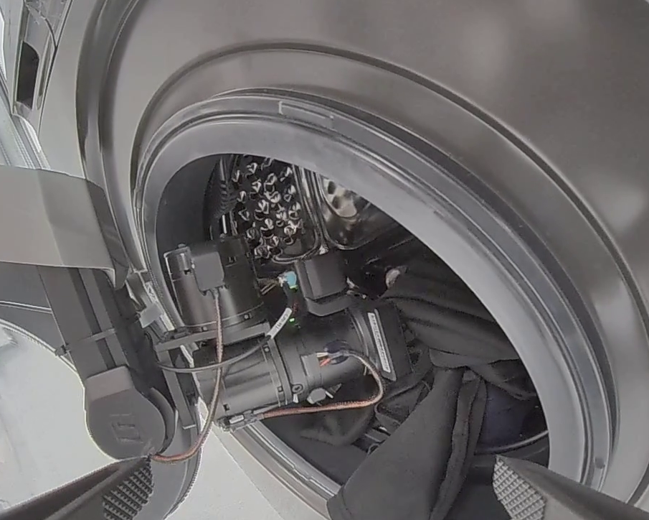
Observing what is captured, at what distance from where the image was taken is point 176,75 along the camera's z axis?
14.7 centimetres

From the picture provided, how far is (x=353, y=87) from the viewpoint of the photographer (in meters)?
0.104

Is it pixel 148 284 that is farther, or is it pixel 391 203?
pixel 148 284

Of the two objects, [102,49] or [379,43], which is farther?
[102,49]

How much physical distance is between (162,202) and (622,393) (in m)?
0.239

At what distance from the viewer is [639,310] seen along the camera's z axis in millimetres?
81

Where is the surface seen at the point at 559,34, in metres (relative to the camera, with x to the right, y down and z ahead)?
(0.050, -0.048, 0.064)

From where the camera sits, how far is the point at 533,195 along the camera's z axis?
3.47 inches

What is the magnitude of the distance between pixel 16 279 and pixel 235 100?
30.6cm

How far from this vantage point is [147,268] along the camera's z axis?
0.285m

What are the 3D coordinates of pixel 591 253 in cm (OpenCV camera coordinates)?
(6.9, -0.2, 8.5)

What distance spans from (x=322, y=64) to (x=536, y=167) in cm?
6.8

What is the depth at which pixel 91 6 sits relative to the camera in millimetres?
134

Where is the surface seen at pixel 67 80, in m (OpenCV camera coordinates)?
(-0.159, -0.114, 0.190)

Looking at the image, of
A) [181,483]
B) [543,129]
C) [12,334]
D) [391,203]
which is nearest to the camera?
[543,129]

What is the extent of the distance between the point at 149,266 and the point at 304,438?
0.211 metres

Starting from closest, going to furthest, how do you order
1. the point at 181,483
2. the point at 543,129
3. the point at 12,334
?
the point at 543,129 → the point at 12,334 → the point at 181,483

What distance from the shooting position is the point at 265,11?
10.6cm

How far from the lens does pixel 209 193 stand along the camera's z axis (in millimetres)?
267

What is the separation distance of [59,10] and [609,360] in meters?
0.287

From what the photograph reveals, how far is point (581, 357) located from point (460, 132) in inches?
2.83

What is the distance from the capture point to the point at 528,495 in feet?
0.253
